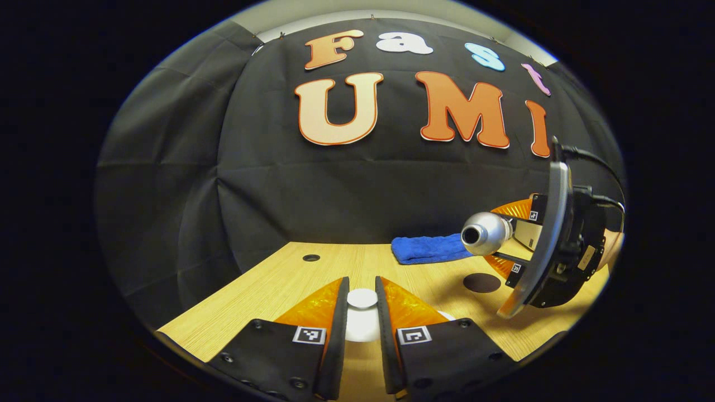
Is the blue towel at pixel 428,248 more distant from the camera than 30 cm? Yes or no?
Yes
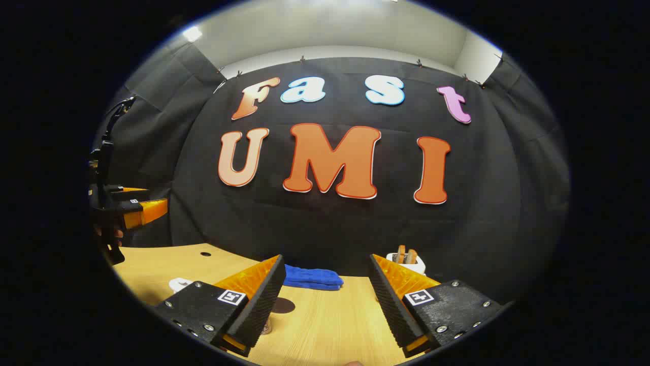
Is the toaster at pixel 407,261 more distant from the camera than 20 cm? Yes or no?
Yes
